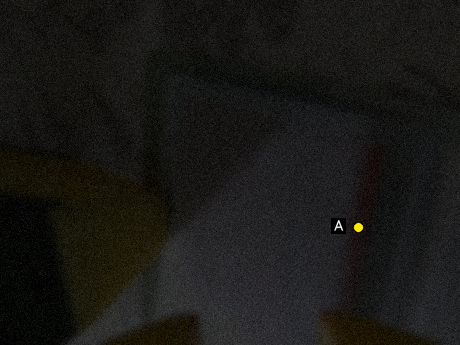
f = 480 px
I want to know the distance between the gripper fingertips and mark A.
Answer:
The gap is 0.033 metres.
